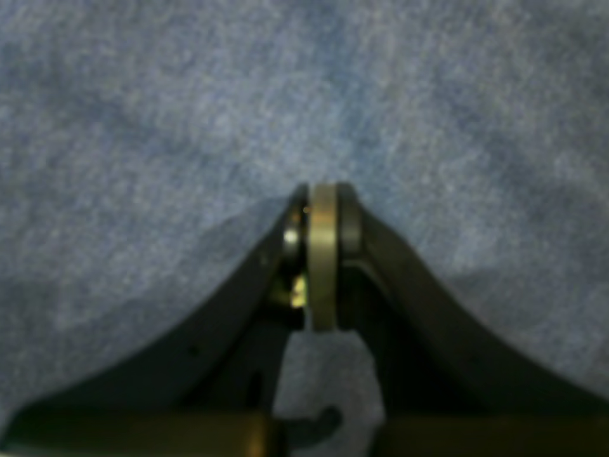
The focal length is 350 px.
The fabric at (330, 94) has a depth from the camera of 0.12 m.
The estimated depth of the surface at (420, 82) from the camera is 0.12 m.
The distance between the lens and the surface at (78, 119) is 0.12 m.
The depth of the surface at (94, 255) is 0.13 m.
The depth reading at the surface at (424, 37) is 0.12 m.
